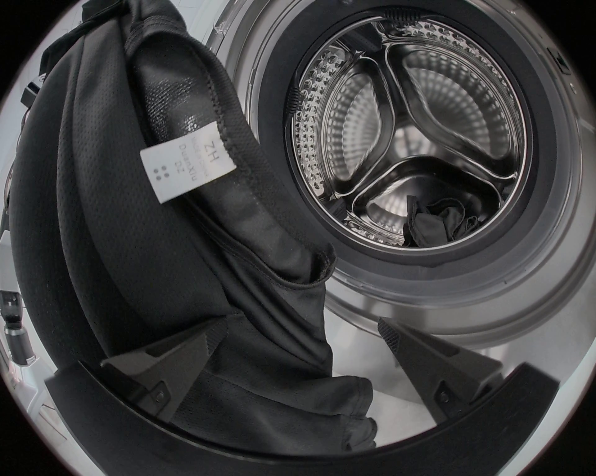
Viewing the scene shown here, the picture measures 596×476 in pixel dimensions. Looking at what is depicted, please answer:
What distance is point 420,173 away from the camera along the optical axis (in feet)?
0.957

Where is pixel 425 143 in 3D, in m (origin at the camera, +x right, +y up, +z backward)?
(0.264, 0.195, -0.251)

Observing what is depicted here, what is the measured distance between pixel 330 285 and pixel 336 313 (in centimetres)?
4.5

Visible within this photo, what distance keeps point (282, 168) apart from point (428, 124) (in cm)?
31.6

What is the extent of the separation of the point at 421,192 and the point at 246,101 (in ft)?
1.286

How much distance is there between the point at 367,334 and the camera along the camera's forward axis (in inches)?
7.58

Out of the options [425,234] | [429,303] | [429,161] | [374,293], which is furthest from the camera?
[429,161]

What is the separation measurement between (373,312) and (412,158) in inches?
12.72

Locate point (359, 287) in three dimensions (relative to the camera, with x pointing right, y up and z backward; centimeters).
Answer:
(7.2, -5.8, -17.6)

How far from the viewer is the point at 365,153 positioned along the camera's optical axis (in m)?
0.359

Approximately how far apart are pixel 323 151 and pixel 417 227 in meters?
0.334

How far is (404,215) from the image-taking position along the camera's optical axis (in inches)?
14.88

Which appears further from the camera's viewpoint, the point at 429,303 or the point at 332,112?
the point at 332,112

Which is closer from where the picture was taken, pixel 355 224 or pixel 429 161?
pixel 429 161

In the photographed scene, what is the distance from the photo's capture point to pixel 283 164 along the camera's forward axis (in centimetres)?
22.6

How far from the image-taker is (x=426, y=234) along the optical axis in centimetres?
21.0

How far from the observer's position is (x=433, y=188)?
11.35 inches

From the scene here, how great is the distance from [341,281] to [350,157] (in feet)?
1.152

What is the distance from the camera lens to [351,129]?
1.190 feet

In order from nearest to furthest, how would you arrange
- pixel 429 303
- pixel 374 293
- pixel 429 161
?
pixel 429 303 < pixel 374 293 < pixel 429 161

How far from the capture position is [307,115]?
353 mm

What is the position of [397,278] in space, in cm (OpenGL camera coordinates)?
(9.9, -4.1, -14.4)

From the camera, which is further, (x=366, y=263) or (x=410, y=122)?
(x=410, y=122)
